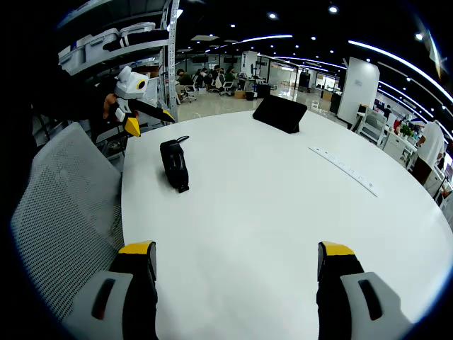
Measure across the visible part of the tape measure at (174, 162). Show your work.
Actual span: about 10.3 cm
Endpoints: (174, 139), (174, 188)
Span in pixels = 188 - 139 = 49 px
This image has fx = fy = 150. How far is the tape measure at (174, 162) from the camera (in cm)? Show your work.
Distance from the camera = focal length * actual span / span in pixels = 150 * 10.3 / 49 = 31.5 cm
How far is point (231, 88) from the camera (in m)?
4.741
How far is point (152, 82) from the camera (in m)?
0.961
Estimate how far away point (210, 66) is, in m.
5.058
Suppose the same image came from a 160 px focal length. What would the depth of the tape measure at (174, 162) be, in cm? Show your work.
Distance from the camera = focal length * actual span / span in pixels = 160 * 10.3 / 49 = 33.6 cm
